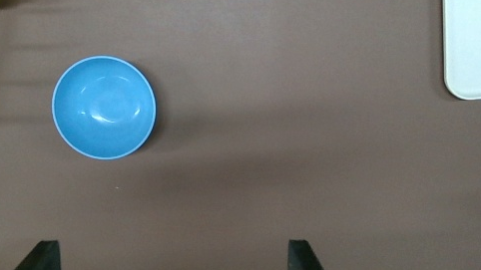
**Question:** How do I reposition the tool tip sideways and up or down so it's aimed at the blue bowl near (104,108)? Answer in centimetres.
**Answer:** 12.2cm left, then 2.3cm up.

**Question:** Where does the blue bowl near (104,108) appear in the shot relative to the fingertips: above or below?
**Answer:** Above.

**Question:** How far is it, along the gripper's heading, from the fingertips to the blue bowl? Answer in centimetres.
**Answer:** 37.0cm.

